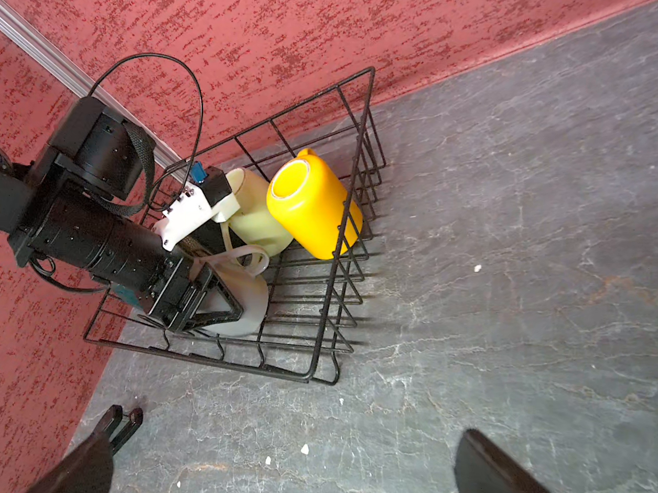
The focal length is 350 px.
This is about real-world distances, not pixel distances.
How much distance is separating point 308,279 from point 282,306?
0.050 m

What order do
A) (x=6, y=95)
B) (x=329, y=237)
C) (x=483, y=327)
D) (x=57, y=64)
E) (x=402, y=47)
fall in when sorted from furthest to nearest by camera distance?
(x=57, y=64) → (x=6, y=95) → (x=402, y=47) → (x=329, y=237) → (x=483, y=327)

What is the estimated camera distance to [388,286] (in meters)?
0.408

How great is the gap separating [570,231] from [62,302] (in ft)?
2.673

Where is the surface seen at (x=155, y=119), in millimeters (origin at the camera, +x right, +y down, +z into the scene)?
(-397, -271, 760)

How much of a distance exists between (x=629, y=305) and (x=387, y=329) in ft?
0.614

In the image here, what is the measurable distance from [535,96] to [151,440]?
0.644 meters

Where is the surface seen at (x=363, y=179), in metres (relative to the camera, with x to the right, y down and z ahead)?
(0.041, -0.081, 0.471)

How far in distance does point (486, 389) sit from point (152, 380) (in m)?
0.496

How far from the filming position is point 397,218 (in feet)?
1.478

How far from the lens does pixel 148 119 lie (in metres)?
0.766

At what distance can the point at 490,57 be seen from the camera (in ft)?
1.652

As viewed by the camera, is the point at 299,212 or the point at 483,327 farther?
the point at 299,212

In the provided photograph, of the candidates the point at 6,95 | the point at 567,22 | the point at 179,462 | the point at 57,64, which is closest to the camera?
the point at 179,462

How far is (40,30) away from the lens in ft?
2.018

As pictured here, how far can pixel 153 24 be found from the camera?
1.847 ft

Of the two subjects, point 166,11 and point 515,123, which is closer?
point 515,123

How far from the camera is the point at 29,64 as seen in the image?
0.627 m

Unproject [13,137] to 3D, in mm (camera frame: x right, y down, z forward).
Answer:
(-601, -195, 595)

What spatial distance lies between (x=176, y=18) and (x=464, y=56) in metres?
0.440

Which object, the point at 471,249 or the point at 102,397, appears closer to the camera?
the point at 471,249

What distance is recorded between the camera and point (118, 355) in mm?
640

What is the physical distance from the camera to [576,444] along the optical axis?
0.270 m
